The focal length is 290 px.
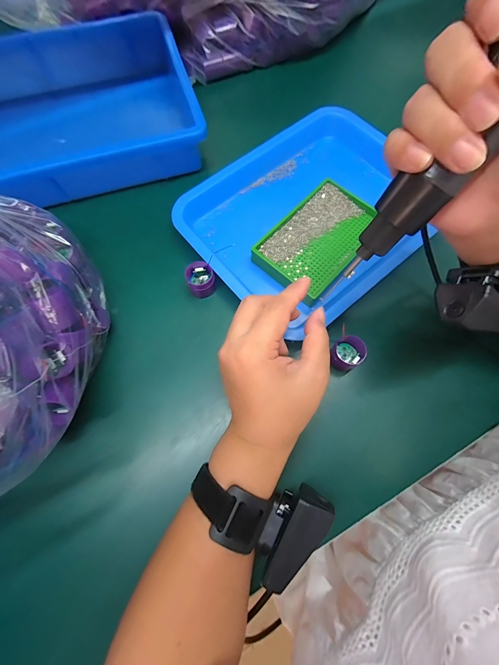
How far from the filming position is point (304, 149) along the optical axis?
0.390 meters

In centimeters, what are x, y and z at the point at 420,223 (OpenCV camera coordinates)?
(9.6, -6.1, 16.1)

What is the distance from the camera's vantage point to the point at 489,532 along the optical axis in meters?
0.193

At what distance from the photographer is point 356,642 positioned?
19.0 centimetres

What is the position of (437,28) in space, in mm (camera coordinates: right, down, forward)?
(311, -503, 475)

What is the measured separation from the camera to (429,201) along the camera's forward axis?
0.500 ft

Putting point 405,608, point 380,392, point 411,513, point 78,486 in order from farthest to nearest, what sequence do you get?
point 380,392 > point 78,486 > point 411,513 > point 405,608

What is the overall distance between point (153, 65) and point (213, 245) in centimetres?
32.6

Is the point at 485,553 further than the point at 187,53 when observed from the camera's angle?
No

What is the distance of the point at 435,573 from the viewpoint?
0.587 feet

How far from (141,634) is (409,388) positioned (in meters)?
0.298

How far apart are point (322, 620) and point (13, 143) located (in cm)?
64.6

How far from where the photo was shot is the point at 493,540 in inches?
7.40

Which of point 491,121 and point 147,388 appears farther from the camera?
point 147,388

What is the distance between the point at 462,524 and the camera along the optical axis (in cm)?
20.3

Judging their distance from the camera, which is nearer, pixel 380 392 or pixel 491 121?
pixel 491 121

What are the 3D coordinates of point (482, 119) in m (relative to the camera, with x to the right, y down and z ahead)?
(0.099, -0.091, 0.122)

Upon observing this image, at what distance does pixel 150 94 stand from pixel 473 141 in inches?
18.87

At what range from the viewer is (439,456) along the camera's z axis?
0.279 meters

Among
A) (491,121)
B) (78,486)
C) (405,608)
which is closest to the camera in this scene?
(491,121)

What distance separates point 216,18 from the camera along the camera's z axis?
1.299 ft

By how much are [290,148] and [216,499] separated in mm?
416

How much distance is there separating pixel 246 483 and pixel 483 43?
259 millimetres
